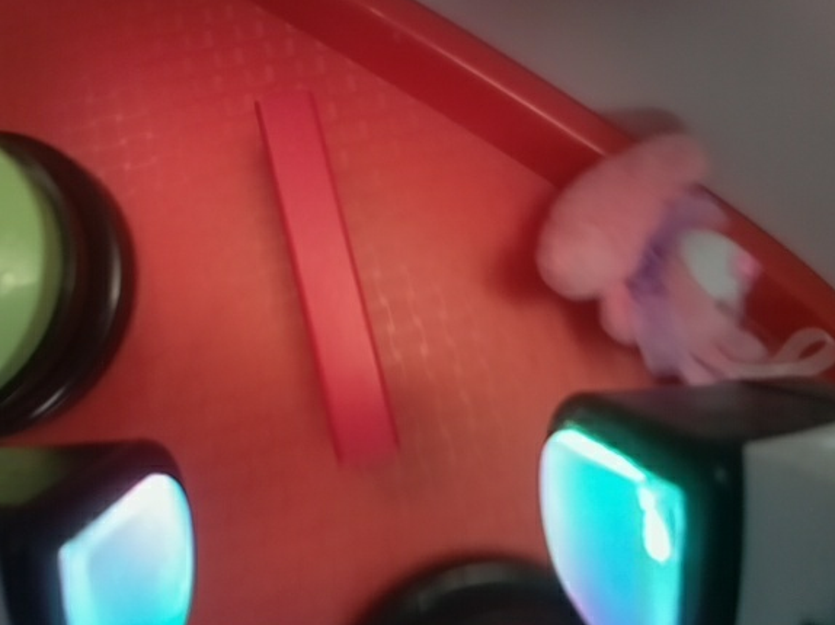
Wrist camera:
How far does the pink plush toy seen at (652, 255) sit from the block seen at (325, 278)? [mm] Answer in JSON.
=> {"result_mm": 87}
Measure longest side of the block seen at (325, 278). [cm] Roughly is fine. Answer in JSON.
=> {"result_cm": 9}
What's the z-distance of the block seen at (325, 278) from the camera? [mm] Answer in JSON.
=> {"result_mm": 111}
